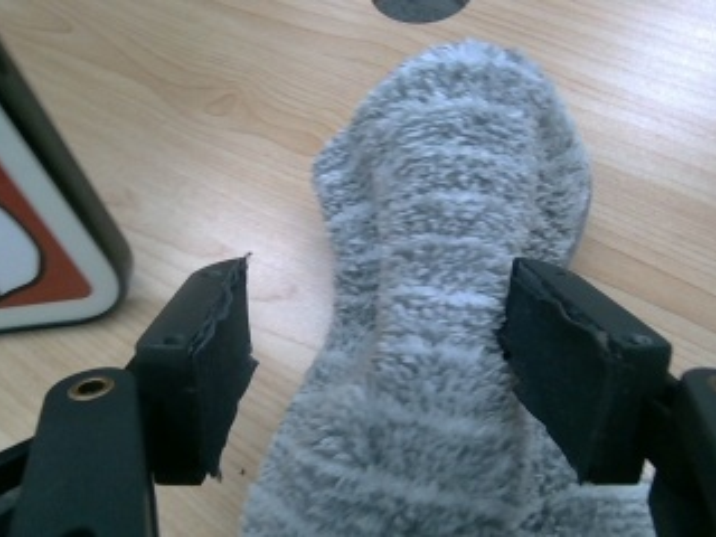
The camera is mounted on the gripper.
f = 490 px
By my estimate, point [486, 168] is 99 millimeters from the camera.
The actual distance between point [419, 314] and point [517, 171] is close to 37 millimeters.
In the real scene, point [636, 473] and point [345, 269] are separated by 82 millimeters, point to point.
Point [300, 61] lies at roughly 221 millimeters from the camera.
Point [681, 291] and point [486, 168] are 108 millimeters apart.
Point [345, 269] sits 134 millimeters from the camera.
Measured from the camera, point [636, 473] is 73 millimeters away.
In camera coordinates, point [419, 314] has a depth of 89 millimeters.
